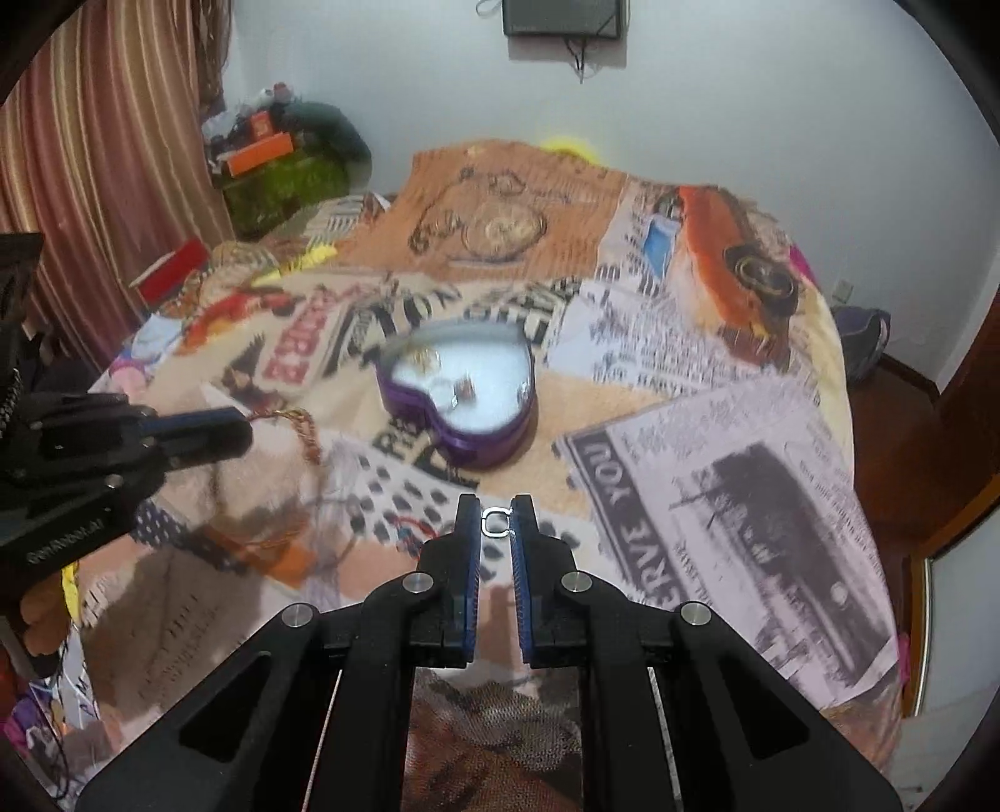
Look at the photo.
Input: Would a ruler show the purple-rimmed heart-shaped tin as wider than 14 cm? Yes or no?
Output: No
